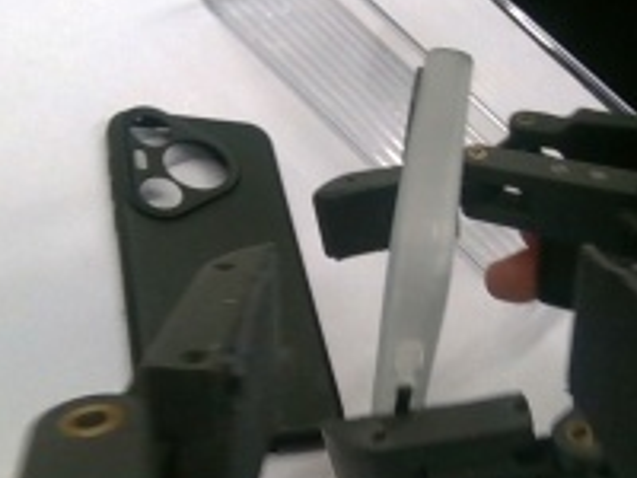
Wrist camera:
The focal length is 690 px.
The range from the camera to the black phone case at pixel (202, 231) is 29.5 cm.
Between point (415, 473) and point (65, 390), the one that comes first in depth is point (415, 473).
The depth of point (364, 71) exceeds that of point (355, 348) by 12.3 cm.
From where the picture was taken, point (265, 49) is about 40.0 cm away.
